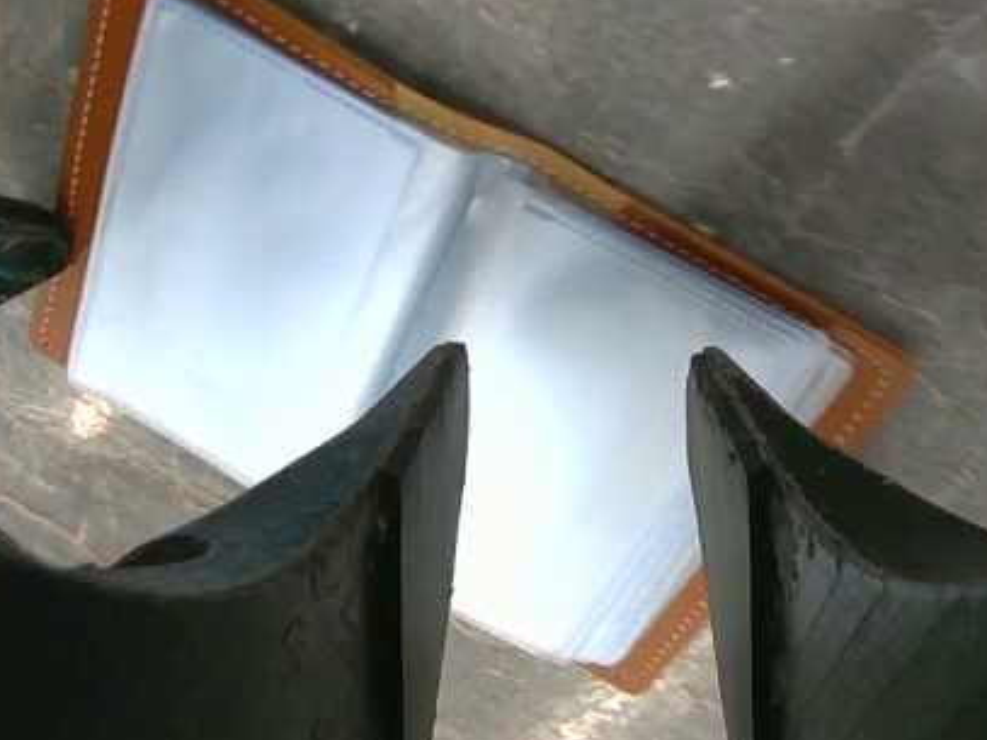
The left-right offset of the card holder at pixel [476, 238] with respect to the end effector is 17 millimeters left.
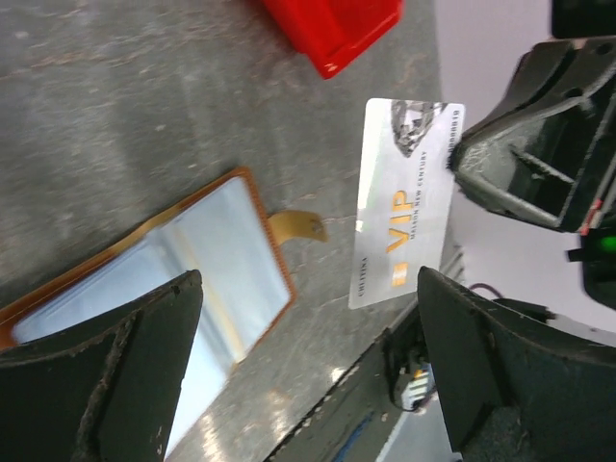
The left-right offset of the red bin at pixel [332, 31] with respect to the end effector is 16 millimeters right.
